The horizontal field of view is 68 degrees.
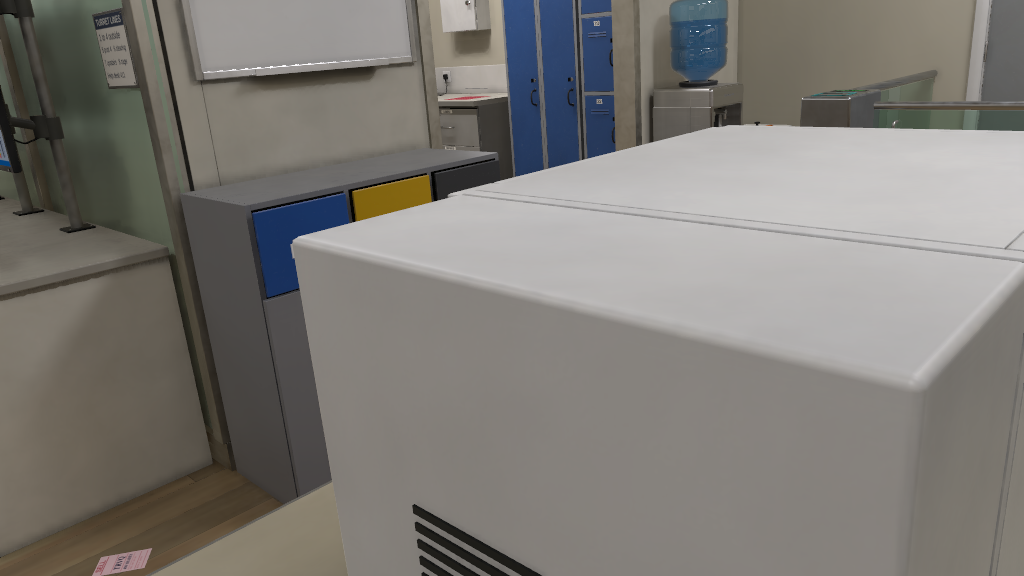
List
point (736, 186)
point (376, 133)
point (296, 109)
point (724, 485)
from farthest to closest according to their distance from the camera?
1. point (376, 133)
2. point (296, 109)
3. point (736, 186)
4. point (724, 485)

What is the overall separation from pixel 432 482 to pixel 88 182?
9.235 ft

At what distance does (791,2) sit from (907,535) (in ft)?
14.18

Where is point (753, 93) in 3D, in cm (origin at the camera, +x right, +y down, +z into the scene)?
(135.6, -109.2, 426.9)

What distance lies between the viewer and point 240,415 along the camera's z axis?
7.481ft

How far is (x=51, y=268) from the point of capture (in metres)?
2.09

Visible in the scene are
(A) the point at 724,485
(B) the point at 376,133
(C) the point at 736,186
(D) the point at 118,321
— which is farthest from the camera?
(B) the point at 376,133

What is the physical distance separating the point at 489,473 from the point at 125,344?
2.21 meters

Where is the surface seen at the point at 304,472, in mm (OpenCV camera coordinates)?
(-583, 518, 2135)

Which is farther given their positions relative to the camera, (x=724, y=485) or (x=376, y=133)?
(x=376, y=133)

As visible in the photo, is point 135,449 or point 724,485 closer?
point 724,485

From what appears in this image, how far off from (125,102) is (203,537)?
1.29 metres

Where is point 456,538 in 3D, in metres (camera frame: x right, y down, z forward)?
(-0.026, 0.117, 0.355)

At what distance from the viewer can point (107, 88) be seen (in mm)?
2344

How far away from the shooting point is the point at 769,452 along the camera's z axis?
223 mm

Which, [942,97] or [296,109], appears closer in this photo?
[296,109]

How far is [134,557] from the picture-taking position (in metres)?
2.04

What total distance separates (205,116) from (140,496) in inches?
46.04

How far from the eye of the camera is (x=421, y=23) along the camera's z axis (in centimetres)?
266.2

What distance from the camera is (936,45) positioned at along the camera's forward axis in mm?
3584

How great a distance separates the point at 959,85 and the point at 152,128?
3.46 m

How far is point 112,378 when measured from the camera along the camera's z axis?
221.4 cm

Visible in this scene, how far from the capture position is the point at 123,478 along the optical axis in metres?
2.29
